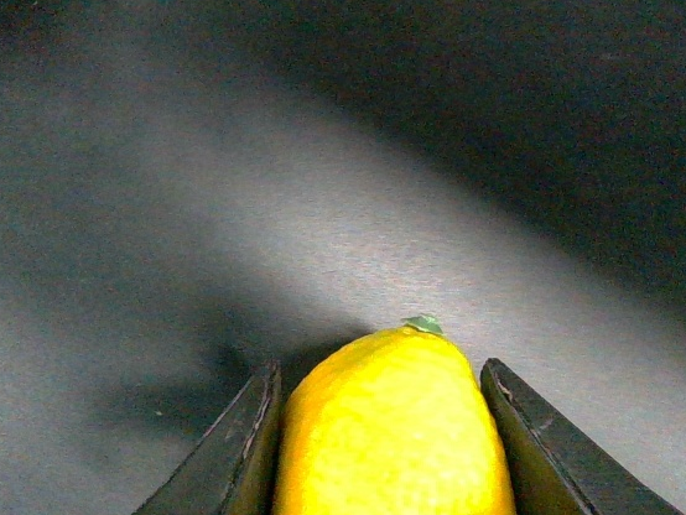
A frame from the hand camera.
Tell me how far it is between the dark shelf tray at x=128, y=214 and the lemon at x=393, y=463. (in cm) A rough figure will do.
Around 9 cm, point to point.

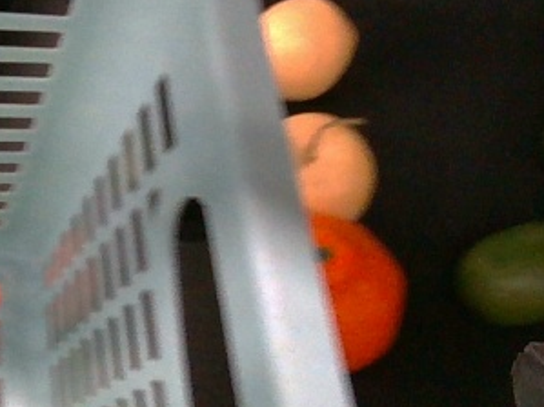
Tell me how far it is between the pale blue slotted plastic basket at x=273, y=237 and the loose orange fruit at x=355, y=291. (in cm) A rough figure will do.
Around 24 cm, point to point.

